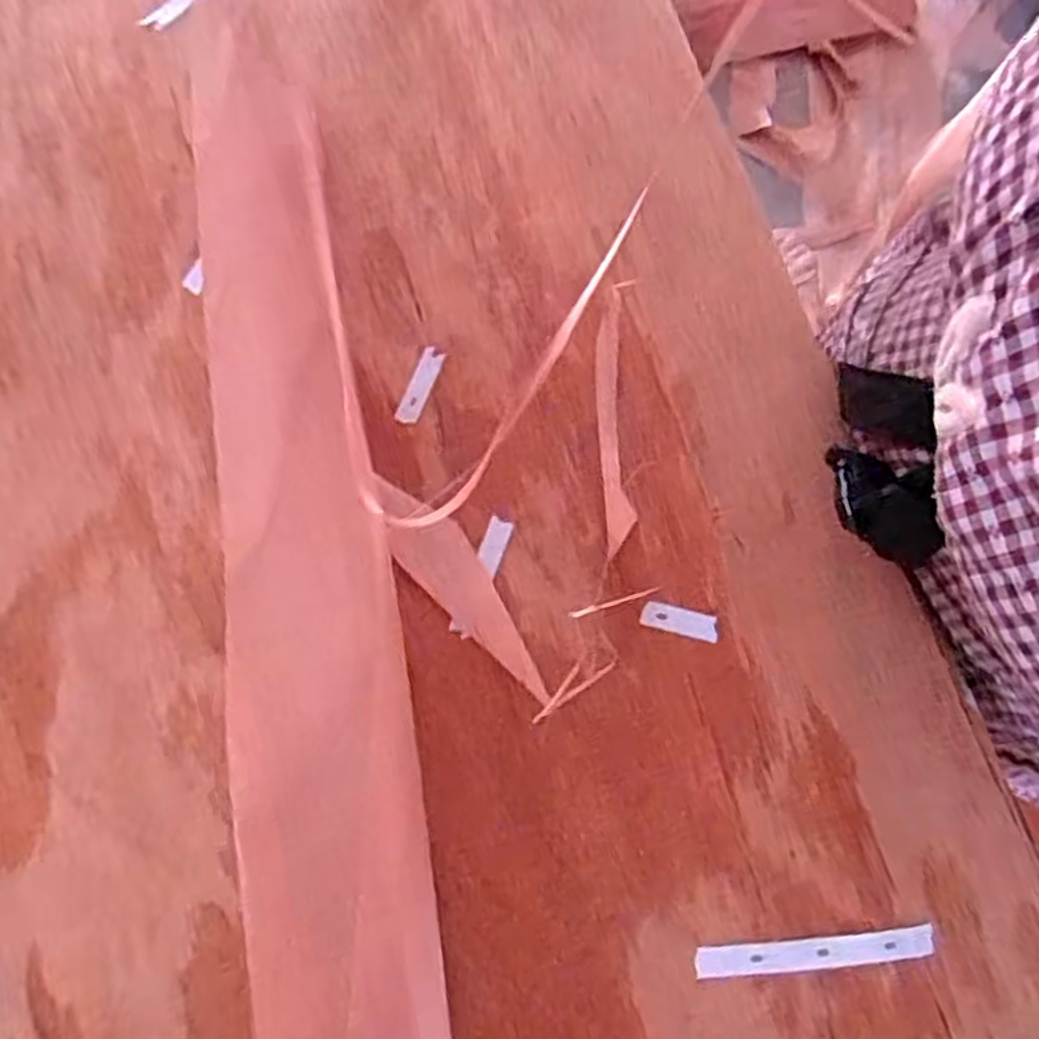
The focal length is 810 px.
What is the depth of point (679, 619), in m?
0.439
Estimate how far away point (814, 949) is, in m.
0.403
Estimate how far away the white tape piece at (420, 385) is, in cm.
48.3
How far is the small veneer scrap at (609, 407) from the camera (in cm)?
46.3
